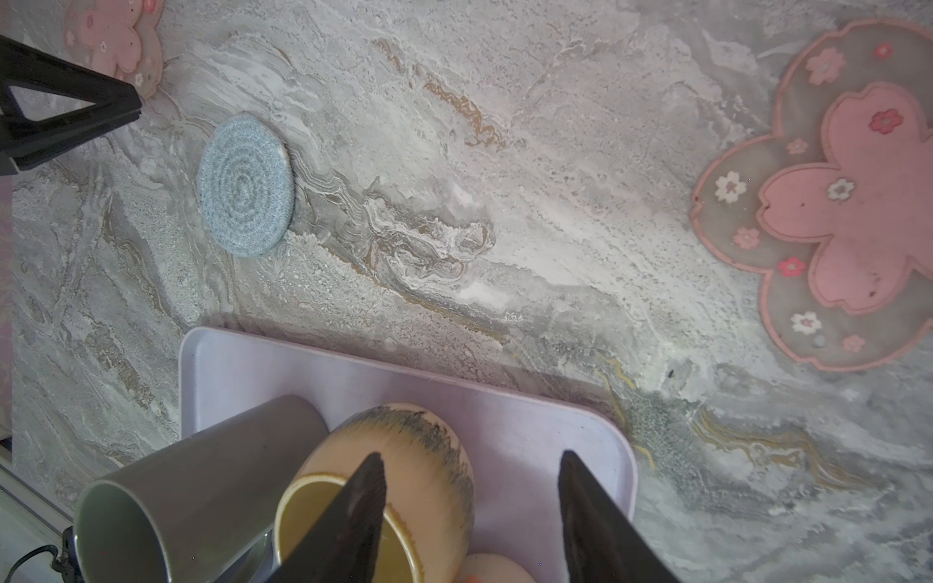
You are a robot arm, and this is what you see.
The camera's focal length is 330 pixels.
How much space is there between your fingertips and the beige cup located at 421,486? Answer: Around 3.2 in.
